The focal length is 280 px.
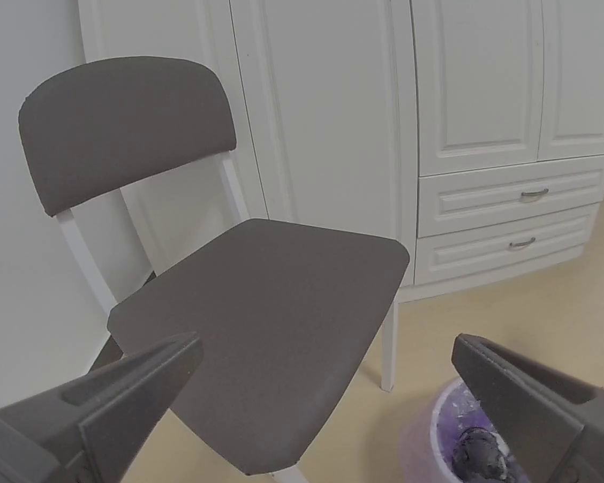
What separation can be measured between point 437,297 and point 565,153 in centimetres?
64.1

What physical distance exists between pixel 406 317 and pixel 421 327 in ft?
0.206

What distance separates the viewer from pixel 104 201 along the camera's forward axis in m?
0.862

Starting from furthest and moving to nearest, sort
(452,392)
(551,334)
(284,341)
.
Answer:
(551,334)
(452,392)
(284,341)

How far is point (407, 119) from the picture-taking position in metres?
0.589

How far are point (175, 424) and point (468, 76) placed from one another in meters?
1.163

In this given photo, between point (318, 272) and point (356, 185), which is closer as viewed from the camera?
point (318, 272)

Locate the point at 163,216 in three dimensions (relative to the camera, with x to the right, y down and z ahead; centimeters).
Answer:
(-37.7, -6.2, 71.4)

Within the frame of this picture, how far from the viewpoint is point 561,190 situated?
670 millimetres

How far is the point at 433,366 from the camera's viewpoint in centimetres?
68.4

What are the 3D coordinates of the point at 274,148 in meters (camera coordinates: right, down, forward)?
(-0.066, -0.218, 0.631)

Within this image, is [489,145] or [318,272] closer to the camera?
[318,272]

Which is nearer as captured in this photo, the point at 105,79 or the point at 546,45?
the point at 105,79

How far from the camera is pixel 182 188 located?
67.3 centimetres

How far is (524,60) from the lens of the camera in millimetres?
489

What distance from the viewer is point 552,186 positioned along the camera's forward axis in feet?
2.171

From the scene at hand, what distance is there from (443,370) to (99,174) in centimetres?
86.5

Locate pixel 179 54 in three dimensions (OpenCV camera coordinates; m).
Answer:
(-0.286, -0.410, 0.513)

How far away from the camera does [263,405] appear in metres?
0.249

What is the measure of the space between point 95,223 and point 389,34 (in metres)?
1.030

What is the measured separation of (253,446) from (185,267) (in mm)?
337

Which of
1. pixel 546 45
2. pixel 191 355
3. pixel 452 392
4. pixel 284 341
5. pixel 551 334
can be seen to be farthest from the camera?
pixel 551 334

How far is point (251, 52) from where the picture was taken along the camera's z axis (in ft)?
1.691
